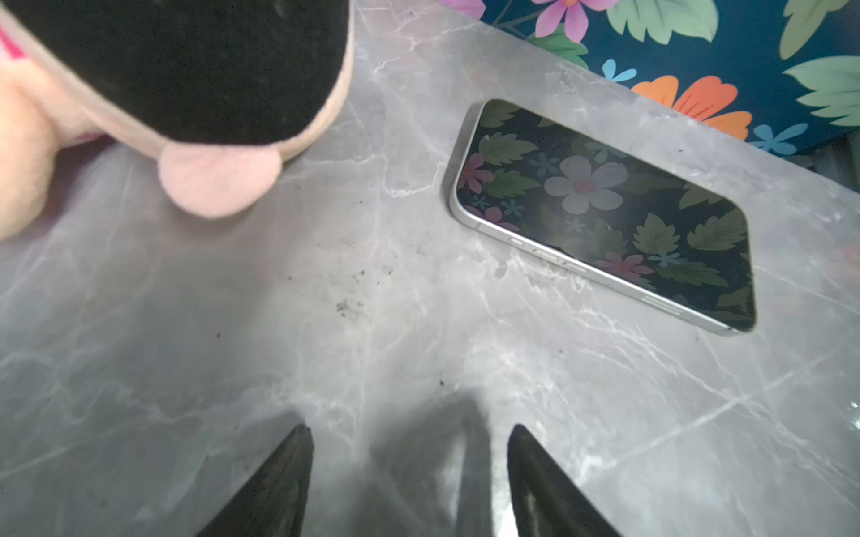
(1) To give the phone more sideways clearance from the doll, which way should the phone be slid in the image, left or right?
Solution: Right.
(2) In a coordinate system for this image where y increases upward, would the doll get a lower y value than the phone?
Solution: No.
(3) If a robot sorting these two by position mixed up its rule and ordered them right-to-left instead of left-to-right, which comes first, the doll or the phone?
Solution: The phone.
(4) In a NumPy image array indexed as img[row, col] with row 0 at the top, is the row index of the phone smaller than that of the doll?
Solution: No.
